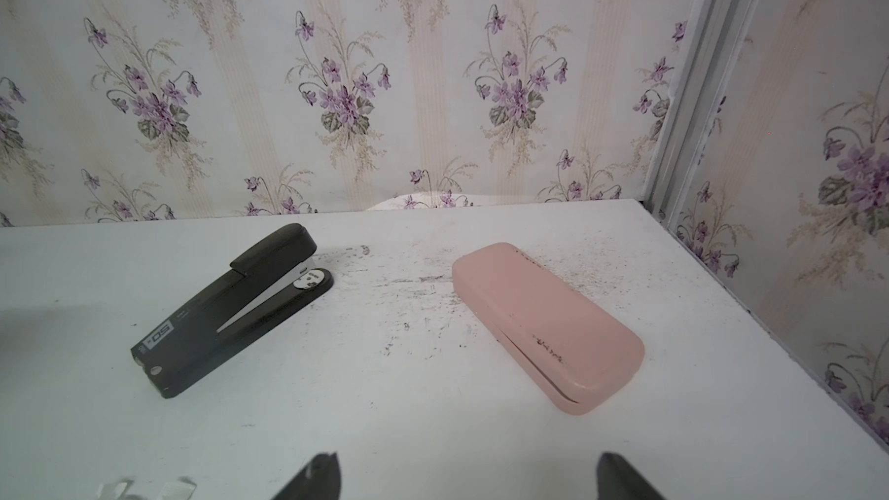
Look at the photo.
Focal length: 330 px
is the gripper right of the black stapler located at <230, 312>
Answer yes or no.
yes

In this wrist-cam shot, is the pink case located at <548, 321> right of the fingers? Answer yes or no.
yes

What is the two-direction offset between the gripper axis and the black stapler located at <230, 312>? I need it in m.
The gripper should go 0.182 metres to the left and 0.047 metres down.

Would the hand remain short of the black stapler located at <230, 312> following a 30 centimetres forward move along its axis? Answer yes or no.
no

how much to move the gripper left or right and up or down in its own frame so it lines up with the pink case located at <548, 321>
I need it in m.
To center the pink case located at <548, 321> on the tool axis, the gripper moves 0.062 metres to the right and 0.045 metres down.

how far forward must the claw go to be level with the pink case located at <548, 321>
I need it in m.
0.144 metres along the approach axis.

